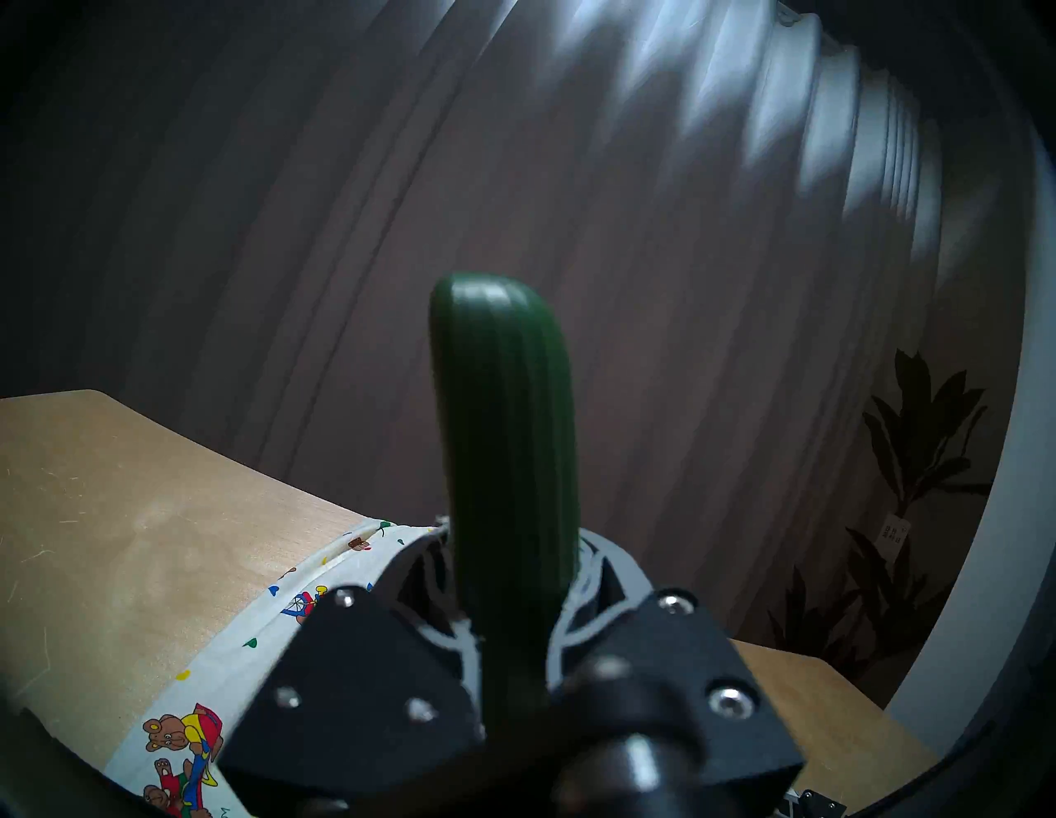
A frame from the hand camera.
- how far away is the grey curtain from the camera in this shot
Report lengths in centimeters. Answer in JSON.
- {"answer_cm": 98.1}
